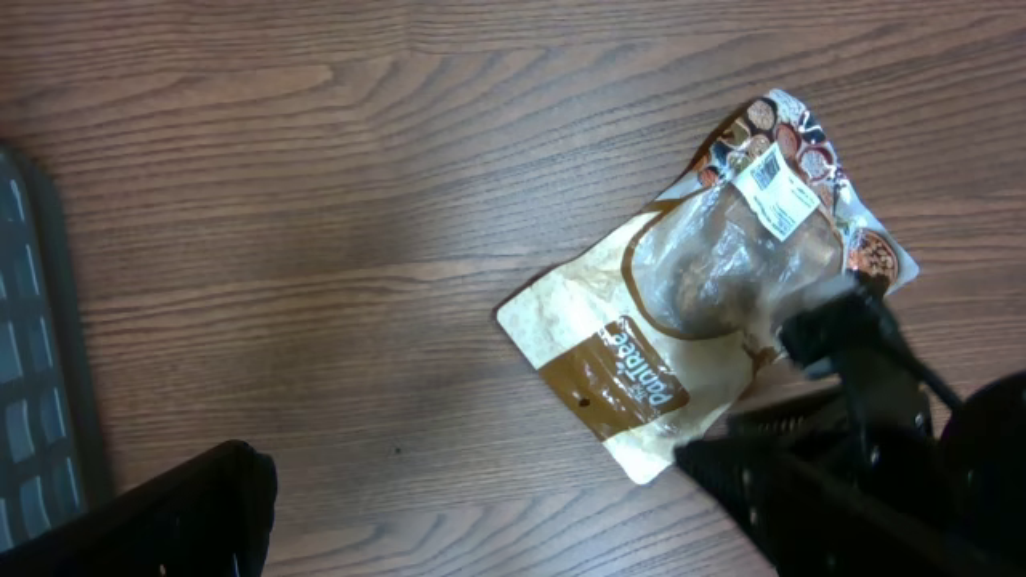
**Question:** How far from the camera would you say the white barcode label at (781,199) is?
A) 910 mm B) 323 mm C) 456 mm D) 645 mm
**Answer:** B)

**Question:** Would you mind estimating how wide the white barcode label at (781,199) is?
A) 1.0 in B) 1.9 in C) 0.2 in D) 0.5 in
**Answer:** B)

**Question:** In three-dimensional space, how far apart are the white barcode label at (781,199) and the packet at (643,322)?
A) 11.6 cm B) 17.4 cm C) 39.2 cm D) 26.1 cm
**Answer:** A)

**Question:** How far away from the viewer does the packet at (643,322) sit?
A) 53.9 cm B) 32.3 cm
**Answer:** B)

